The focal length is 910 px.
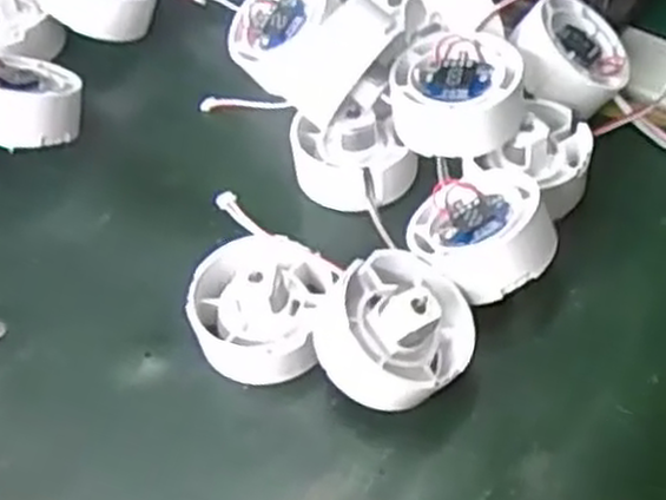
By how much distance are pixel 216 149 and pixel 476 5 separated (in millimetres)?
143

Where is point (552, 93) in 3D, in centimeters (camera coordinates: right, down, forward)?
(9.7, -6.9, 40.2)

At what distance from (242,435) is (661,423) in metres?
0.156

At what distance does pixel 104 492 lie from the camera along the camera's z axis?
1.087 feet

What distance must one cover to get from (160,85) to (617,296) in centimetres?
25.8

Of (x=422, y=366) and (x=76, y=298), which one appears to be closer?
(x=422, y=366)

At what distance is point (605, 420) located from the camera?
0.323m

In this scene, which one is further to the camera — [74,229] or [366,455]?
[74,229]

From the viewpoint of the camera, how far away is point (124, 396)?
1.166 ft

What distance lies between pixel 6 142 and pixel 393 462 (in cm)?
23.6

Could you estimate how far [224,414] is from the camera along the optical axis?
35.1 cm

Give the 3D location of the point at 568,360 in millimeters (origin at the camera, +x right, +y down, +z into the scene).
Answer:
(91, 42, 341)

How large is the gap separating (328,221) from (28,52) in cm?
16.7

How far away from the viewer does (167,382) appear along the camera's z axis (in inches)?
14.12

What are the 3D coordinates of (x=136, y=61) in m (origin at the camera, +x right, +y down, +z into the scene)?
(-0.101, -0.096, 0.486)

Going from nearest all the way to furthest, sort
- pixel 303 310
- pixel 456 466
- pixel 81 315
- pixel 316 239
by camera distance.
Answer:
pixel 456 466 → pixel 303 310 → pixel 81 315 → pixel 316 239

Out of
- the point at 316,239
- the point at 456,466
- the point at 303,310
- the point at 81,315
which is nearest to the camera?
the point at 456,466

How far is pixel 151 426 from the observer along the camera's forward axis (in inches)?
13.73

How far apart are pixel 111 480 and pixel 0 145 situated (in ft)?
0.581

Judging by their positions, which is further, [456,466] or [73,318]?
[73,318]

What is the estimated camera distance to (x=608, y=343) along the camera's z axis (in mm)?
344

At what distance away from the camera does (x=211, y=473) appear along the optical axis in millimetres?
335

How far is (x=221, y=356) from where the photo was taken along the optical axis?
13.55 inches
